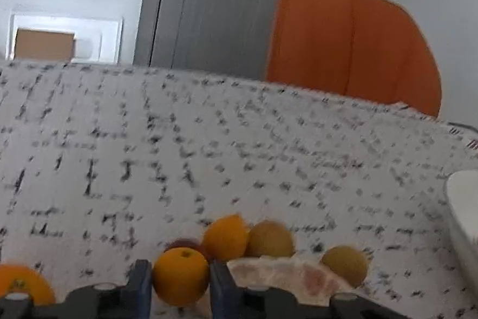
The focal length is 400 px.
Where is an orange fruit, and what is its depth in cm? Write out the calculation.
Location: (182, 268)
Edge pixels: (180, 247), (180, 306)
Size in the image = 306 - 247 = 59 px
Real size: about 2.1 cm
Distance = focal length * real size / size in the image = 400 * 2.1 / 59 = 14.2 cm
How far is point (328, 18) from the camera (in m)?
0.718
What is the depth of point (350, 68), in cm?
78.8
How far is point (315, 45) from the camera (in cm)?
70.3
